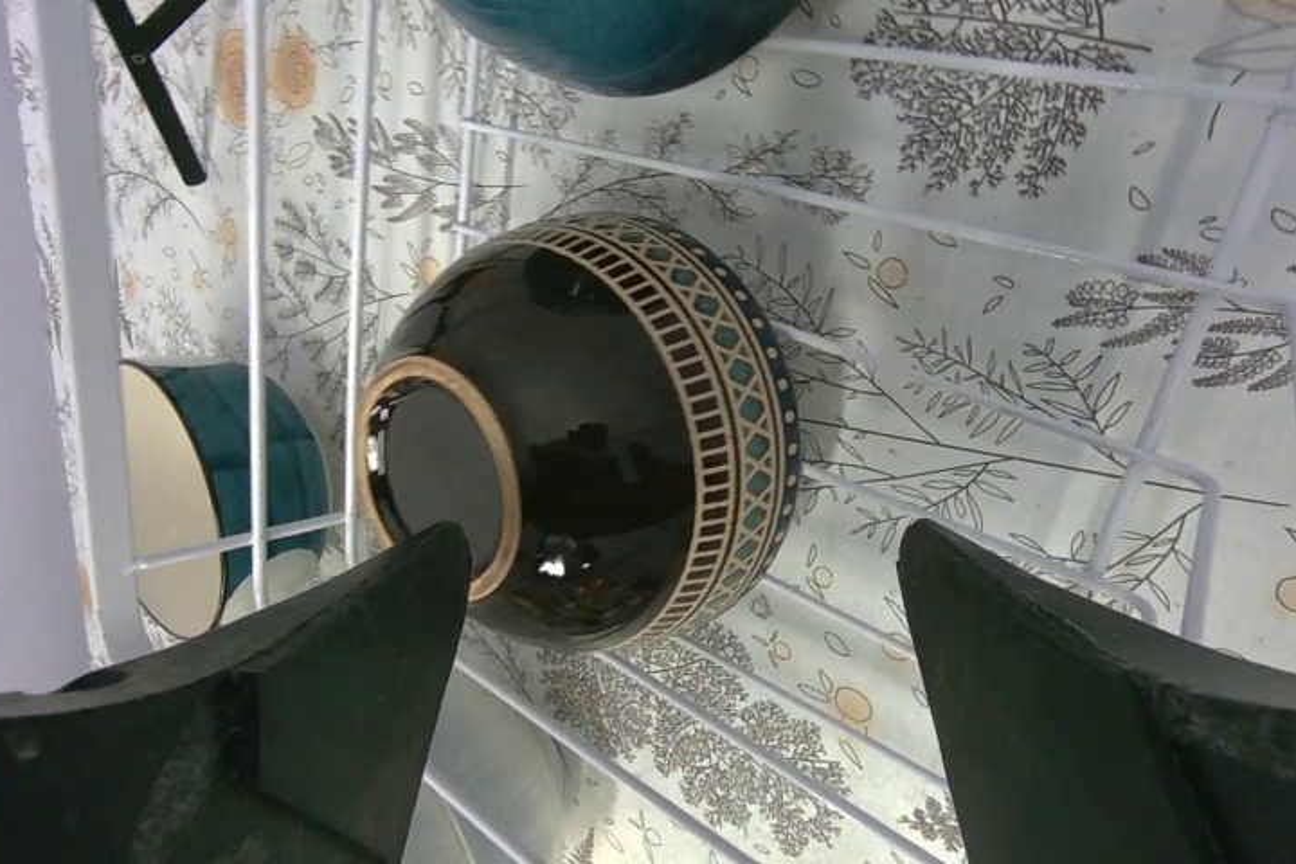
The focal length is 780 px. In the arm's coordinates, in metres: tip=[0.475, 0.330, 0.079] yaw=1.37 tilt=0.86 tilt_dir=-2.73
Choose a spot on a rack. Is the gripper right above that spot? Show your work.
Rack: at (1293, 103)
Where the gripper would land: (719, 519)
Offset right in the picture ≈ 0.088 m
Offset up in the picture ≈ 0.079 m
Picture right, in the arm's axes = (cos(yaw), sin(yaw)) = (cos(1.37), sin(1.37)) = (0.199, 0.980)
Picture up, in the arm's axes = (-sin(yaw), cos(yaw)) = (-0.980, 0.199)
Move = offset right · picture right + offset up · picture up = 0.088 · (0.199, 0.980) + 0.079 · (-0.980, 0.199) = (-0.060, 0.102) m
New position = tip + move = (0.475, 0.330) + (-0.060, 0.102) = (0.415, 0.432) m
Distance to move = √((-0.060)² + 0.102²) = 0.118 m
Lined up (within 0.02 m)? 0.118 ≥ 0.02, so no
